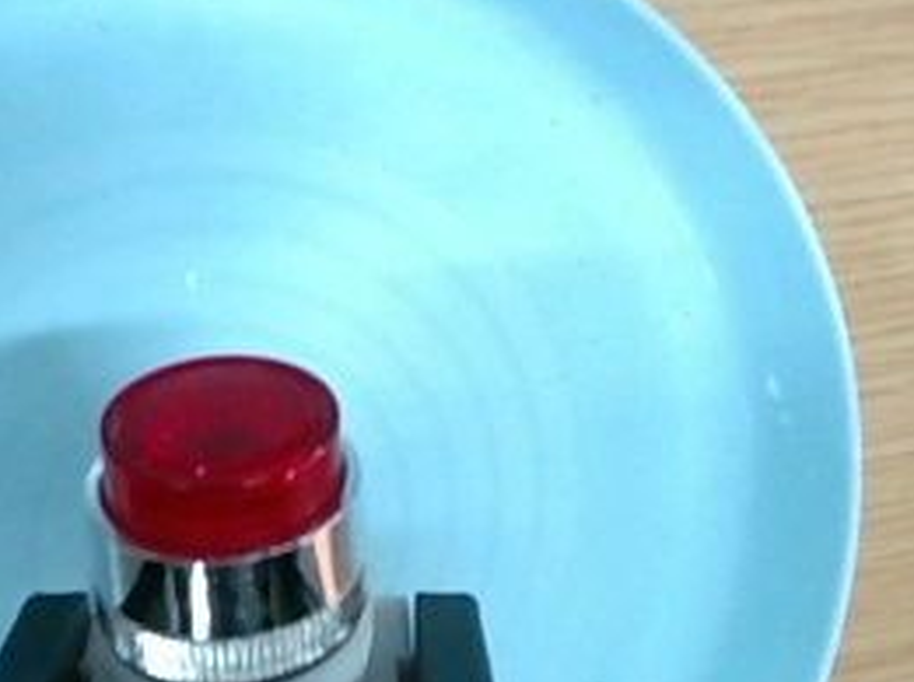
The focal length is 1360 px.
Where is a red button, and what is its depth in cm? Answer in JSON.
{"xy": [222, 449], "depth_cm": 13.7}
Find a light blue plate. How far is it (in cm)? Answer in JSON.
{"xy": [71, 127], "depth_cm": 18.3}
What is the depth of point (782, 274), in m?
0.207
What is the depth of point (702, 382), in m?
0.216
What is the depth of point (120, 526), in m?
0.134
